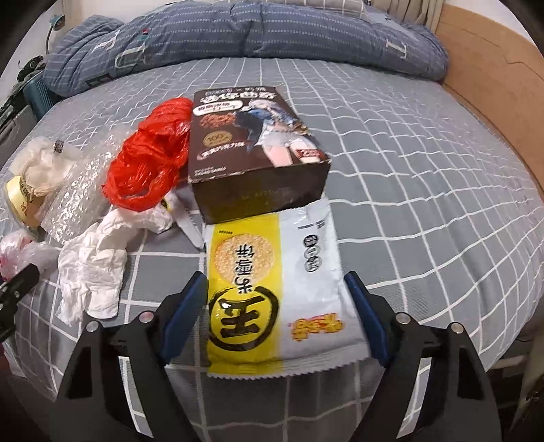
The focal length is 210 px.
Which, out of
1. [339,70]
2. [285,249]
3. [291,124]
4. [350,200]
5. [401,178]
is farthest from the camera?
[339,70]

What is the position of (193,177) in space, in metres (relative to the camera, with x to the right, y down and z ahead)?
(-0.048, -0.025, 0.113)

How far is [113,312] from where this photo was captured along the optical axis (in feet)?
0.312

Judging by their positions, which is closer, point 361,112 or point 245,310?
point 245,310

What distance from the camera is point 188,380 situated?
81 millimetres

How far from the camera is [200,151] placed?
0.126m

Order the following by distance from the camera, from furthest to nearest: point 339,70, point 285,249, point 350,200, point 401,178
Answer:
point 339,70 > point 401,178 > point 350,200 > point 285,249

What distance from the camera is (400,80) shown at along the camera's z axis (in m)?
0.582

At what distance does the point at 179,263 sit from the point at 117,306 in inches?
2.21

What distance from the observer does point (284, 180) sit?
5.09 inches

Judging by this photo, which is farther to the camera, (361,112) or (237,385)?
(361,112)

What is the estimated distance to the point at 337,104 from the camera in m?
0.294

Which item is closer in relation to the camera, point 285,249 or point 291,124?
point 285,249

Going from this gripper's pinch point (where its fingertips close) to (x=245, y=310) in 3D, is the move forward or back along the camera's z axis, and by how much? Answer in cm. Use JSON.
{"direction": "back", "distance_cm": 2.3}

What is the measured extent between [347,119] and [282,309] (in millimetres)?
269

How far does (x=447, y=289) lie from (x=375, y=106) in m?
0.325

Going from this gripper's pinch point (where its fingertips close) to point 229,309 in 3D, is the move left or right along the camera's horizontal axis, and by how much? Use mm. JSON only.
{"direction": "left", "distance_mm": 27}

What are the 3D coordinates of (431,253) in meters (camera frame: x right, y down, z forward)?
(0.139, 0.029, 0.149)

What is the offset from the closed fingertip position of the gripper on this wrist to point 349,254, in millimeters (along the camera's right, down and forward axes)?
(51, -13, 14)

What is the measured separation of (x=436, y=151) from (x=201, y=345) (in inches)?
14.44

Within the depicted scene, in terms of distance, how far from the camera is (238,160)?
122 millimetres

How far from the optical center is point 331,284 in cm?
11.5

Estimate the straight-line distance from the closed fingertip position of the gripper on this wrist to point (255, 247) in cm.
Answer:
2.5

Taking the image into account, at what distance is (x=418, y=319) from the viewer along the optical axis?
0.116 m

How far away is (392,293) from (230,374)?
0.386 ft

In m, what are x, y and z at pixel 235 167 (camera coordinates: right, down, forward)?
(-0.025, -0.032, 0.119)

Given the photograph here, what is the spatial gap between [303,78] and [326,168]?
39.1 centimetres
